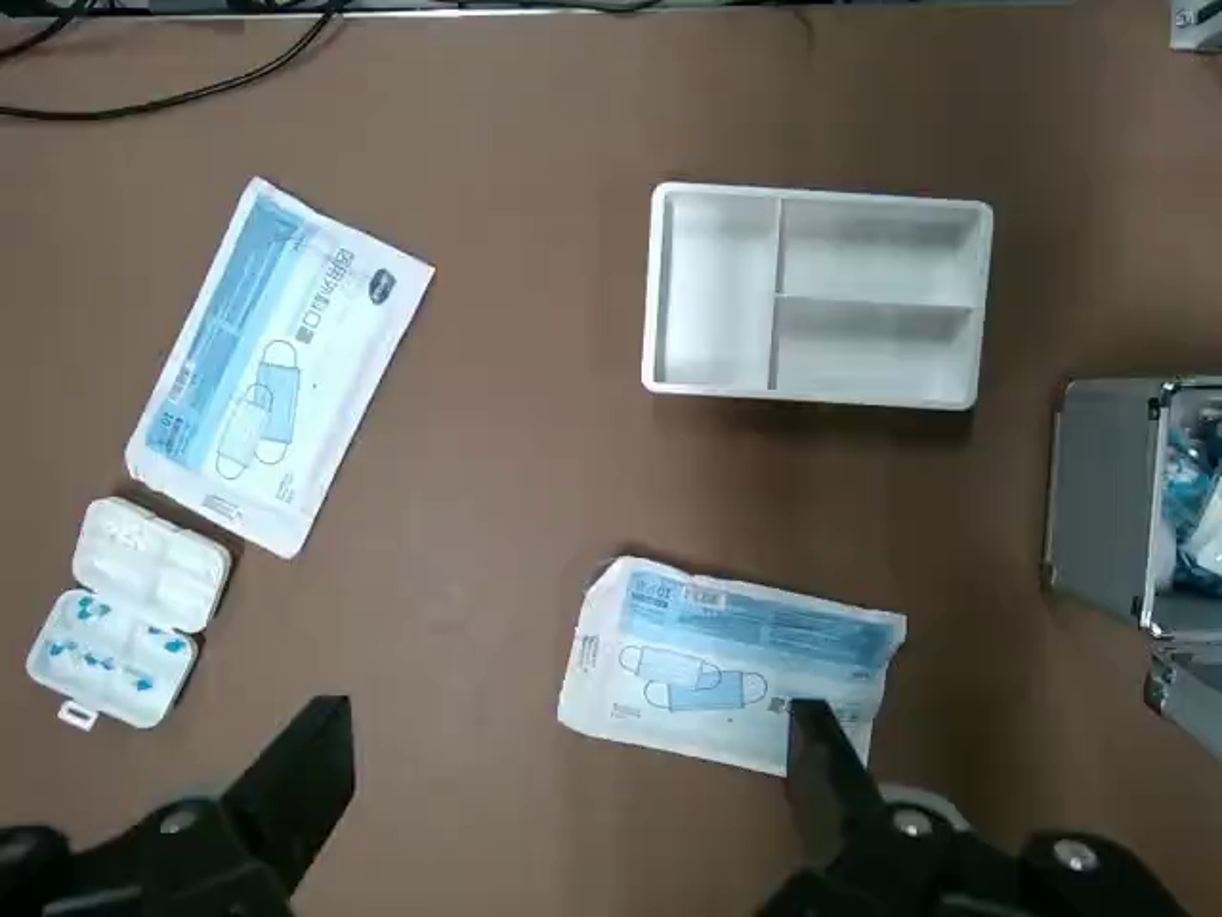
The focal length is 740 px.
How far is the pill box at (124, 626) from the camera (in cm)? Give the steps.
Physical size ≈ 17.7 cm
Opposite edges: (83, 728), (167, 521)
Size in the image = √((167 − 83)² + (728 − 521)²) = 223 px
Depth = focal length × physical size / size in the image = 740 × 17.7 / 223 = 58.7 cm
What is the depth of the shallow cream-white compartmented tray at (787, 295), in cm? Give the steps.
Physical size ≈ 23.5 cm
Opposite edges: (649, 286), (984, 307)
Size in the image = √((984 − 649)² + (307 − 286)²) = 336 px
Depth = focal length × physical size / size in the image = 740 × 23.5 / 336 = 51.8 cm
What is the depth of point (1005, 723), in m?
0.575
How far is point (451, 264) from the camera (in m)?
0.546
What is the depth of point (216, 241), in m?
0.546
